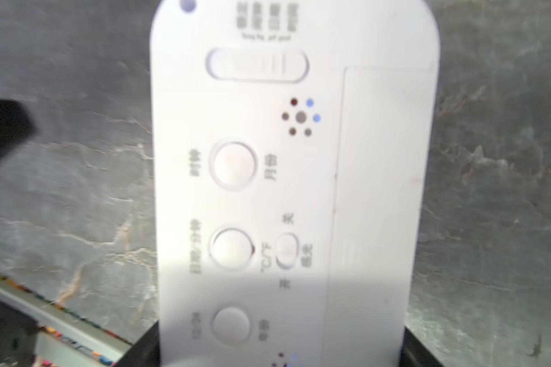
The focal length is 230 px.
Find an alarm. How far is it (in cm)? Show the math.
Pixel: (281, 203)
Endpoints: (155, 195), (422, 195)
Span in pixels = 422 - 155 = 267 px
True span ≈ 7.5 cm
Depth = focal length · true span / span in pixels = 230 · 7.5 / 267 = 6.5 cm
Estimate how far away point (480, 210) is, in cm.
13.4
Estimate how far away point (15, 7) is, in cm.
20.4
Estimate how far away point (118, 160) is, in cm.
18.6
